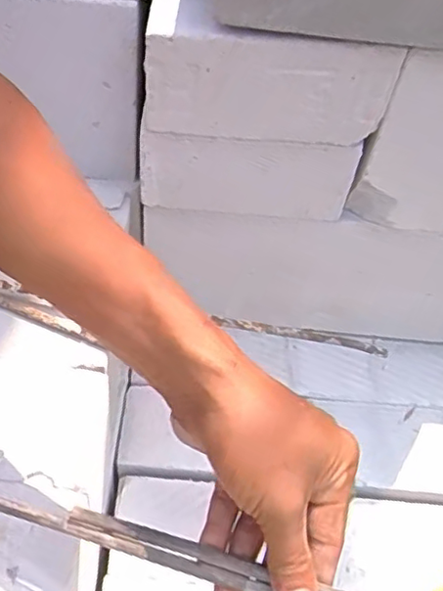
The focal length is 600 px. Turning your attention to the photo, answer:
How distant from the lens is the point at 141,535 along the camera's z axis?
35.3 cm

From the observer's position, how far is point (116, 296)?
0.306m

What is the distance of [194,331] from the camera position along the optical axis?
30.8 centimetres

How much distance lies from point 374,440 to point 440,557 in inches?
4.79

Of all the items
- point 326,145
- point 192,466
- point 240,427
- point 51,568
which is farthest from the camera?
point 192,466

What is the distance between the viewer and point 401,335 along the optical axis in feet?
2.471

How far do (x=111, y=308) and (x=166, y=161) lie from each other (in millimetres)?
269

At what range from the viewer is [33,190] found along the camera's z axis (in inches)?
11.75

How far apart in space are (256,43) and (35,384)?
0.318 m

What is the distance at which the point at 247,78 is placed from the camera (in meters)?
0.474

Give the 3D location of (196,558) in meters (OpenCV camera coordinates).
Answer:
(-0.016, 0.144, 0.346)

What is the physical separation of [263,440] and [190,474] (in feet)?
1.231

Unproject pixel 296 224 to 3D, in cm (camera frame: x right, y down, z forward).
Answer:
(7.4, -7.2, 61.2)

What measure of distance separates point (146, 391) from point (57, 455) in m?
0.258

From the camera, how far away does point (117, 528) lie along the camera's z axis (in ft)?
1.164

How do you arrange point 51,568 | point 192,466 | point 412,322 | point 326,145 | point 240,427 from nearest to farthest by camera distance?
point 240,427 → point 51,568 → point 326,145 → point 192,466 → point 412,322

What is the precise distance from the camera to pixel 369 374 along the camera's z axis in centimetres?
74.9

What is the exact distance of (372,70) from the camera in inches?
18.36

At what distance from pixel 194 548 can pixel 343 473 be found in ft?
0.306

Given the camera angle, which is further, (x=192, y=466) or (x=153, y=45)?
(x=192, y=466)

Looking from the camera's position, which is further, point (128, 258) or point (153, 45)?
point (153, 45)

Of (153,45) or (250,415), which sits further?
(153,45)

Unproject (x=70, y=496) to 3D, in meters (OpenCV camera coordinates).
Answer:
(-0.110, 0.145, 0.442)
